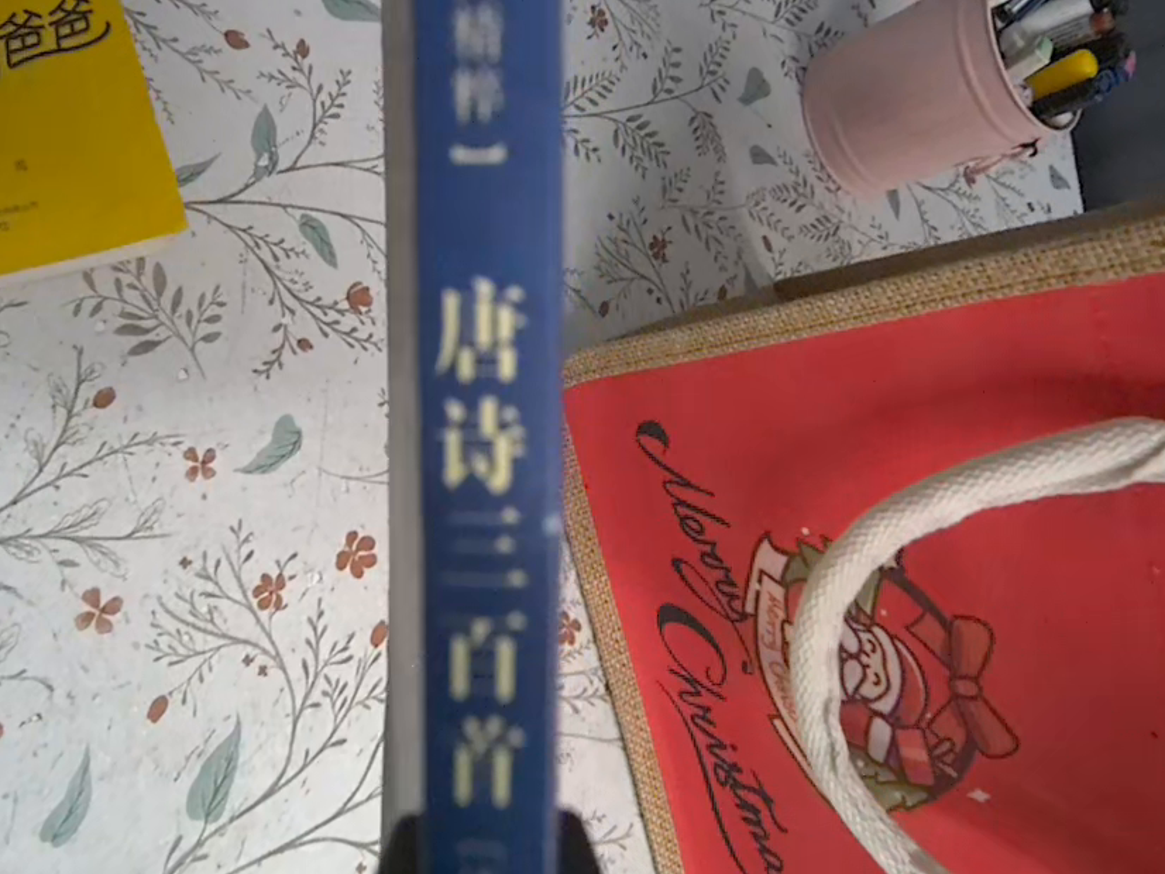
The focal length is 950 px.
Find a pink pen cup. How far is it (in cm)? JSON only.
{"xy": [907, 97], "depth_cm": 51.5}
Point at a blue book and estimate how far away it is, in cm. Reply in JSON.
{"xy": [512, 544], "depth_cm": 6.0}
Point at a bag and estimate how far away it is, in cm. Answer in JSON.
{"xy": [1002, 539], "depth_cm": 27.1}
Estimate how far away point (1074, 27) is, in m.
0.477
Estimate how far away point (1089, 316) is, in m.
0.239
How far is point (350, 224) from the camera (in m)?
0.382
